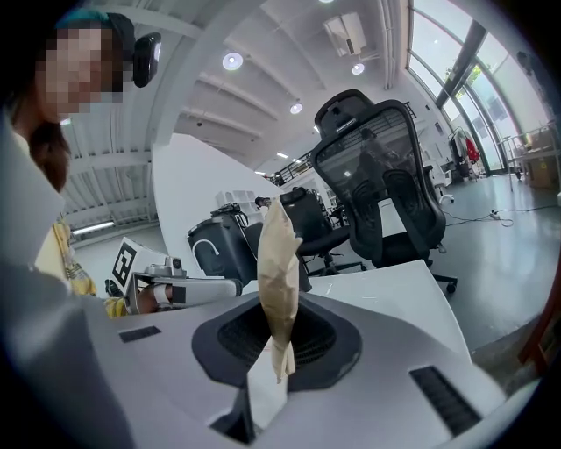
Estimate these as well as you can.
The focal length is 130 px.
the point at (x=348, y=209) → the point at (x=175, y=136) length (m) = 3.69
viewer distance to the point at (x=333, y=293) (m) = 0.32
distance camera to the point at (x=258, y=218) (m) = 3.30
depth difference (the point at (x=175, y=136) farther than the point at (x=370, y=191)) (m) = 1.62
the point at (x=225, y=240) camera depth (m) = 1.28
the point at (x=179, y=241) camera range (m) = 1.31
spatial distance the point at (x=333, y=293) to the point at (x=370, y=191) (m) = 0.50
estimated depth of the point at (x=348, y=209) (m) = 0.66
